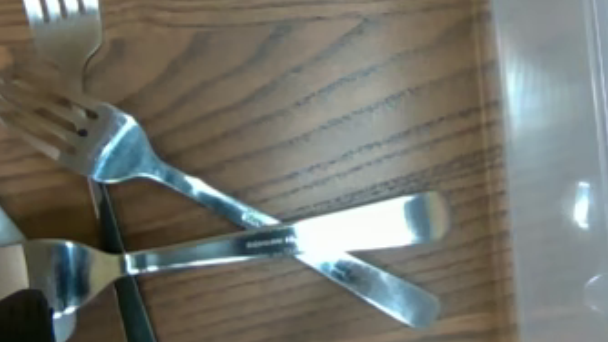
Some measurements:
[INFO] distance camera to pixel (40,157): 0.218 m
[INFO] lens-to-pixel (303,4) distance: 0.225 m
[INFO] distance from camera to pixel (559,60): 0.186 m
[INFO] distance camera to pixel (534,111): 0.225 m
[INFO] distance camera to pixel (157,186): 0.220 m
